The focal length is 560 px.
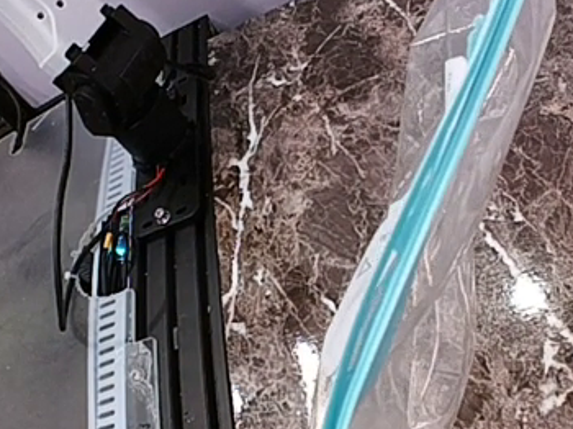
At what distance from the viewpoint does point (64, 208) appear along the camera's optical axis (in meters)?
0.562

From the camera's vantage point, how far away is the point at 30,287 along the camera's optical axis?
51.6 centimetres

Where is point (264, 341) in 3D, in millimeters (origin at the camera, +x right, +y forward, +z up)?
(-15, 377, -86)

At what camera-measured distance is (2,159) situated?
2.264ft

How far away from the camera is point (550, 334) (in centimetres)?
29.5

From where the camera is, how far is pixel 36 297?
50.4 cm

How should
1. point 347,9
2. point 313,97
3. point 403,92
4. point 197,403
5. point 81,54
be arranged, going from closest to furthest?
1. point 197,403
2. point 81,54
3. point 403,92
4. point 313,97
5. point 347,9

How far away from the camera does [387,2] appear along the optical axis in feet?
1.721

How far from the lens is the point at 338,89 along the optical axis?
48.2cm

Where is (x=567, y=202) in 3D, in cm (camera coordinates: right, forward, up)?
(18.3, 33.5, 0.8)

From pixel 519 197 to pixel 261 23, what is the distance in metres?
0.365

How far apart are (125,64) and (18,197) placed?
29.4 centimetres

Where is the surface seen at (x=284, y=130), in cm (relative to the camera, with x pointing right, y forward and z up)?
(-0.2, 48.3, 7.3)

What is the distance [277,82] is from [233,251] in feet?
0.593

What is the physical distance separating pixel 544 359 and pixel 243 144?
0.312 meters

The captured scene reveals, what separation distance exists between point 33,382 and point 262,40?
1.335ft

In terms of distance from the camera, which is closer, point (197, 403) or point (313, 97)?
point (197, 403)

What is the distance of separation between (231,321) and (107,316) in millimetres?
123

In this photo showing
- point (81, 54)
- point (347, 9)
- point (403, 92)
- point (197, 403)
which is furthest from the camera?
point (347, 9)

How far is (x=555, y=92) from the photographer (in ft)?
1.259

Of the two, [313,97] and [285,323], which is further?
[313,97]

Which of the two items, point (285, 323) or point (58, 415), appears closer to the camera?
point (285, 323)

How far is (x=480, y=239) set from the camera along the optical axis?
349 millimetres
